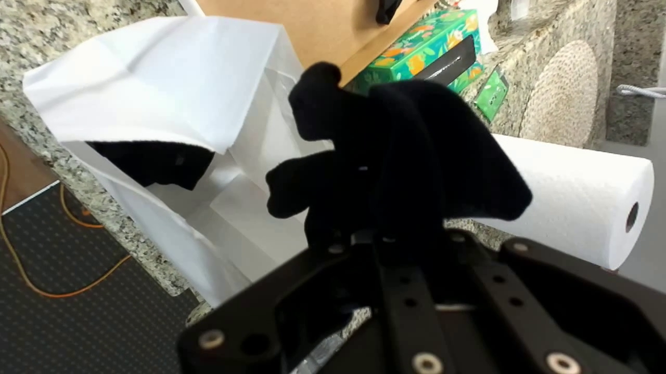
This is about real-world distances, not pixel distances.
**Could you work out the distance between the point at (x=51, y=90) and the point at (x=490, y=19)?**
83.1 centimetres

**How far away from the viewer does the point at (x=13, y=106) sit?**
39.0 centimetres

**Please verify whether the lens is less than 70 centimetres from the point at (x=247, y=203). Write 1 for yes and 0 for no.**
1

